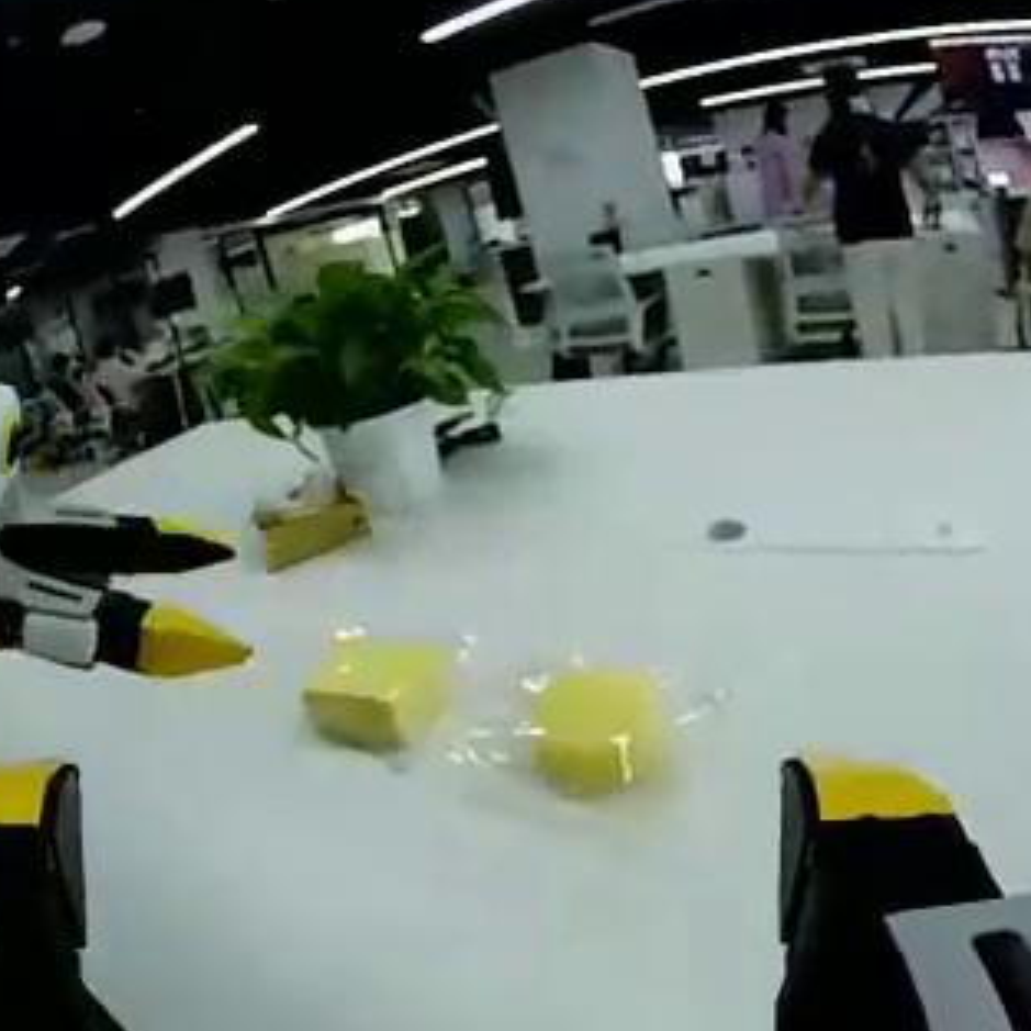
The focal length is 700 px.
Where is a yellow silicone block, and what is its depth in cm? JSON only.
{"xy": [377, 693], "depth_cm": 45.3}
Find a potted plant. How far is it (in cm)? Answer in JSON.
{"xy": [347, 360], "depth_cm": 76.1}
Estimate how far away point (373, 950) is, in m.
0.29
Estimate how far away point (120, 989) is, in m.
0.28
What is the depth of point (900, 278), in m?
2.29
